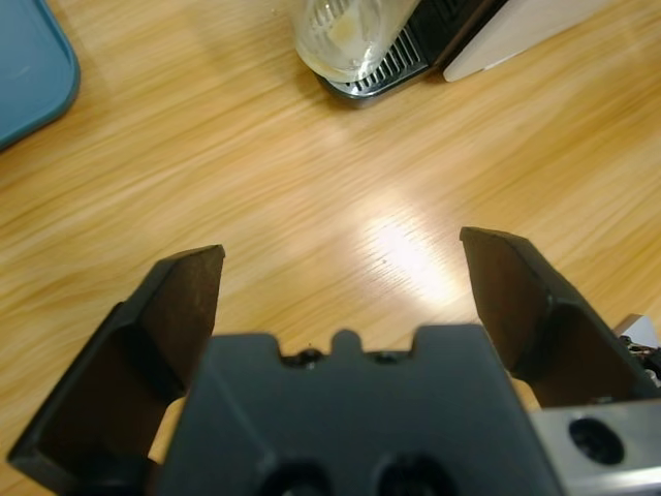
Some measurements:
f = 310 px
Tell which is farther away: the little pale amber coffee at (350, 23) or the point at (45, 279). point at (45, 279)
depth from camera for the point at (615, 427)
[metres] 0.049
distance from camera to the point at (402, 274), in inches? 9.5
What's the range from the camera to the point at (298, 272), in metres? 0.224
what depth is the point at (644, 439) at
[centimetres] 4.6
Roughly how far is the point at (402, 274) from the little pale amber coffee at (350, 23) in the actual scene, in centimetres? 16.2
